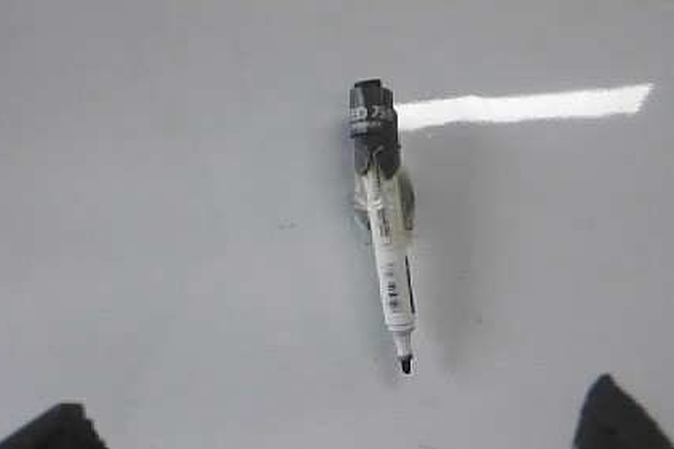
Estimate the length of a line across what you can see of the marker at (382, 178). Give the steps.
Actual span ≈ 12.0 cm
Edge pixels: (375, 79), (394, 339)
Span in the image = sqrt((394 - 375)^2 + (339 - 79)^2) = 261 px
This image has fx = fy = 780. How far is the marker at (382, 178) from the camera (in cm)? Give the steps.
Distance = focal length * actual span / span in the image = 780 * 12.0 / 261 = 35.9 cm
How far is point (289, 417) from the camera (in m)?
0.397
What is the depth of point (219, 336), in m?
0.392
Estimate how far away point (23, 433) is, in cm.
10.0
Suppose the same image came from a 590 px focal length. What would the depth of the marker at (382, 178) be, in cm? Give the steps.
Distance = focal length * actual span / span in the image = 590 * 12.0 / 261 = 27.1 cm
